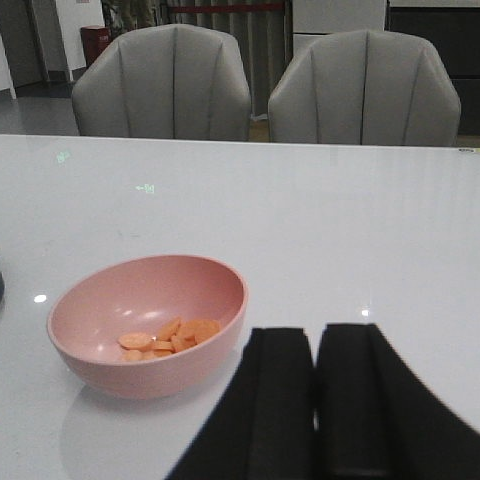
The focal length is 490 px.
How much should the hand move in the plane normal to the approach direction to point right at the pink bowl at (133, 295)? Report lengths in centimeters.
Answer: 14.3 cm to the left, then 12.1 cm down
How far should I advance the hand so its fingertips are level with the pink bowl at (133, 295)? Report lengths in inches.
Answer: ~10.1 in
